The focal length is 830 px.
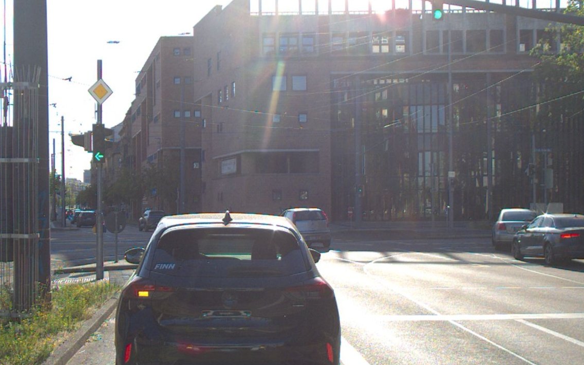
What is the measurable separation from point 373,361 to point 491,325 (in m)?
3.27

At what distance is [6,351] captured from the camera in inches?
317

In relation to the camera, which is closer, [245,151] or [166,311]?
[166,311]

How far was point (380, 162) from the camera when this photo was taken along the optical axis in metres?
73.7

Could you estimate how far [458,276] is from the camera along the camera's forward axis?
62.2 feet

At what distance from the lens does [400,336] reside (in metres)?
9.91

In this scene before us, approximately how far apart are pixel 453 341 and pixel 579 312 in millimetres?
3725

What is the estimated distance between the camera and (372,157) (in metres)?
73.9

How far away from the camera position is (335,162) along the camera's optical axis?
75567mm

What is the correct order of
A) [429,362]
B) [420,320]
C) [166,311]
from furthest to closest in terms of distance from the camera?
[420,320], [429,362], [166,311]

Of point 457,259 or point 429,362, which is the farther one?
point 457,259

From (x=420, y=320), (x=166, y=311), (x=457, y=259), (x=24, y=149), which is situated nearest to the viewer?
(x=166, y=311)

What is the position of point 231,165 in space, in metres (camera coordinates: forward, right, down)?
(79.78, -5.82, -1.54)

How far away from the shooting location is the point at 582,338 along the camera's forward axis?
10124 millimetres

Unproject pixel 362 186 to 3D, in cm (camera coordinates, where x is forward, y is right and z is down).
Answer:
(6729, 569, 34)

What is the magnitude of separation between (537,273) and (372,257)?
6.65 m

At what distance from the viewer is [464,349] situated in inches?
359

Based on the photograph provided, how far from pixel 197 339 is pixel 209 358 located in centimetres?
17

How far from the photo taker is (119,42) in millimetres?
28771

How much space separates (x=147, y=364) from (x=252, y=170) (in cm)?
7067

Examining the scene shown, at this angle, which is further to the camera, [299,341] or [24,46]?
[24,46]

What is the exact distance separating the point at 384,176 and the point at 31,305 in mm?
64366

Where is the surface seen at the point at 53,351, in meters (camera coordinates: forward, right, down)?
(7.78, -2.28, 1.54)
